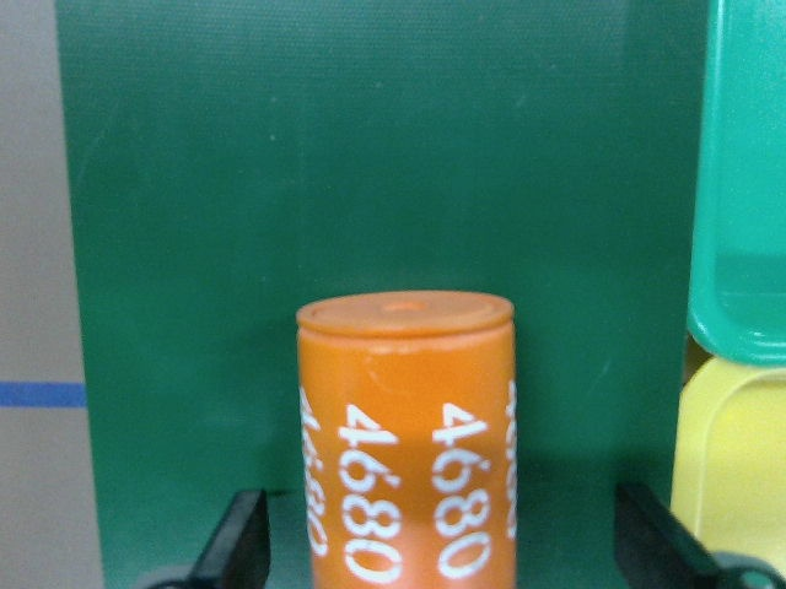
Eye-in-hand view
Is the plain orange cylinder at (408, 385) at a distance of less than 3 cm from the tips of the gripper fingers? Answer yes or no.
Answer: No.
